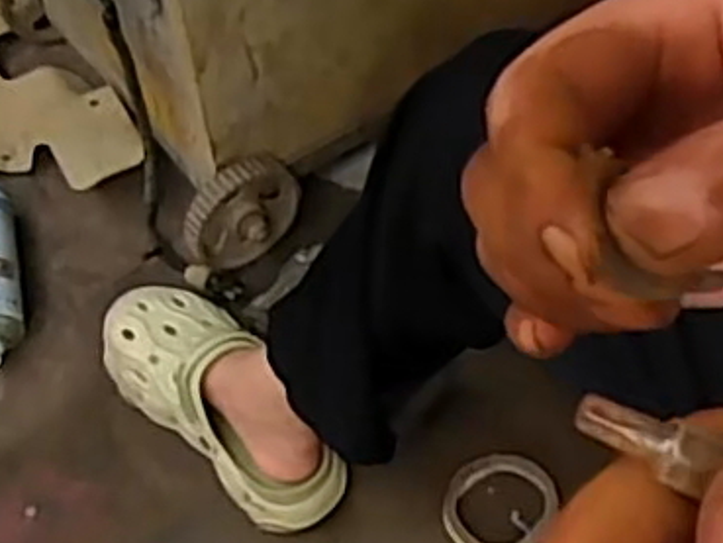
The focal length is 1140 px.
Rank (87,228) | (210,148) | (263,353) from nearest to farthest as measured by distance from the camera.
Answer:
1. (263,353)
2. (210,148)
3. (87,228)

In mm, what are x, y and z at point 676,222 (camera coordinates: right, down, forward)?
(49, -8, 176)

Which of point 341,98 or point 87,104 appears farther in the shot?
point 87,104

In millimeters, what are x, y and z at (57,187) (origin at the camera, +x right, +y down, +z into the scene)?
(-310, -86, 1164)

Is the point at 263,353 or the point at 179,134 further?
the point at 179,134

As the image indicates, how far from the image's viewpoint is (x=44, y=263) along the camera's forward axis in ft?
3.709

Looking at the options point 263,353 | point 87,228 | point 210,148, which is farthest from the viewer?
point 87,228

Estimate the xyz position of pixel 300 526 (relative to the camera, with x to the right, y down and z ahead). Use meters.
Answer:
(-0.050, 0.212, 0.942)

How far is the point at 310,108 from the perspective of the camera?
1.053 metres

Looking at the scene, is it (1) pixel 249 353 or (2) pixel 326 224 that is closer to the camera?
(1) pixel 249 353

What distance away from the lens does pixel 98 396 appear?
105.2 cm

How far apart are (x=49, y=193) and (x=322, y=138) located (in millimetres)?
294

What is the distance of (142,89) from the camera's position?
1.056 m

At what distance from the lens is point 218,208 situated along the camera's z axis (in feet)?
3.411

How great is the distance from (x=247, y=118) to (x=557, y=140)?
853 millimetres

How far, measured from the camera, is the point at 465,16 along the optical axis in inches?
43.23

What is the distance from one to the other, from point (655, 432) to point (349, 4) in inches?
34.24

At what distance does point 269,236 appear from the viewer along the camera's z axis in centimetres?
108.9

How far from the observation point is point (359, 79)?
1.064 meters

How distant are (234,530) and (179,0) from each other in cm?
43.8

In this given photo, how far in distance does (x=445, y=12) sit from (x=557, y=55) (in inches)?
35.43

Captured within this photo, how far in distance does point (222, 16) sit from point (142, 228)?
279 mm

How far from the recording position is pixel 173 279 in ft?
3.540
